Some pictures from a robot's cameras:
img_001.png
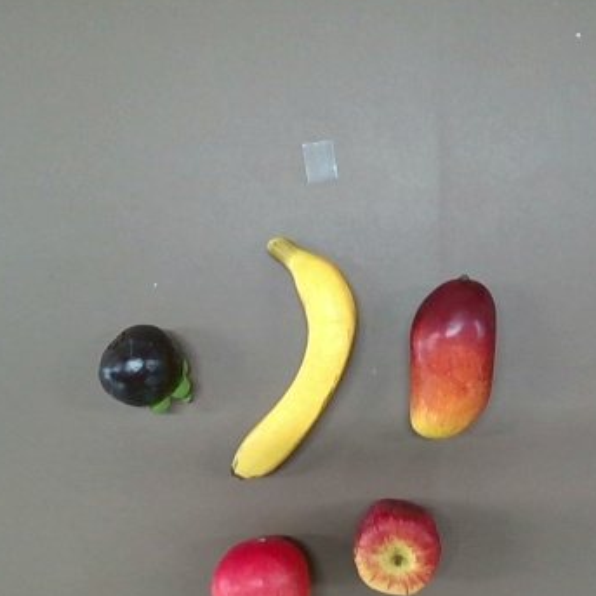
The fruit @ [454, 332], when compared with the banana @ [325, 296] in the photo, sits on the right.
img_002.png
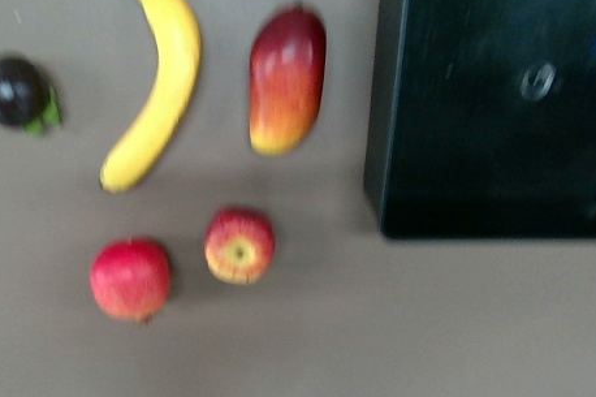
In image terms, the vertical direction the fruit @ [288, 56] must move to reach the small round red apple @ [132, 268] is down.
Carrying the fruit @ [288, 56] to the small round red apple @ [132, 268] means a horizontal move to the left in the frame.
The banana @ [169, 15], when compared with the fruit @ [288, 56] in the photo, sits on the left.
